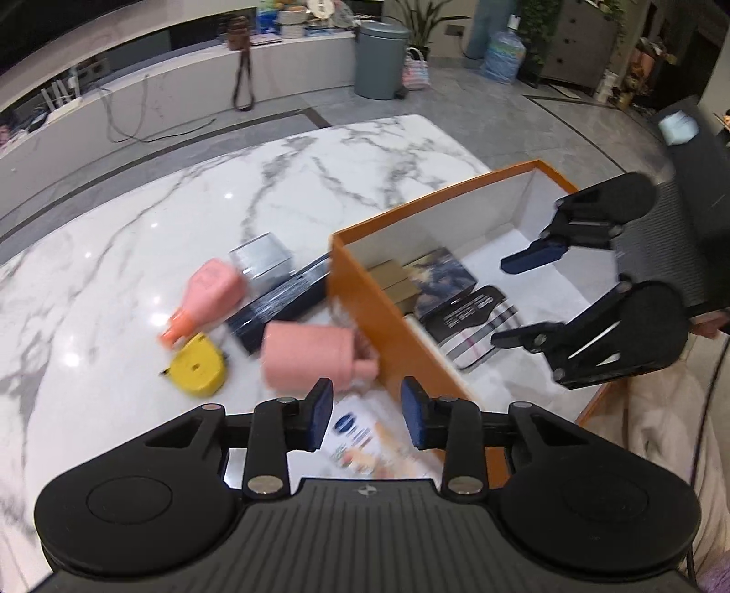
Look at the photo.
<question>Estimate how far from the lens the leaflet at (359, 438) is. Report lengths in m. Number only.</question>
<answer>0.266</answer>
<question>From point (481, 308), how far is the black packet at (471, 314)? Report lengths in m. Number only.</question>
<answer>0.015</answer>
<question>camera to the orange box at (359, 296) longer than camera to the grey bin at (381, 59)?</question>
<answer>No.</answer>
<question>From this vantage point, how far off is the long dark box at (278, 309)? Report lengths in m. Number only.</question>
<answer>0.309</answer>
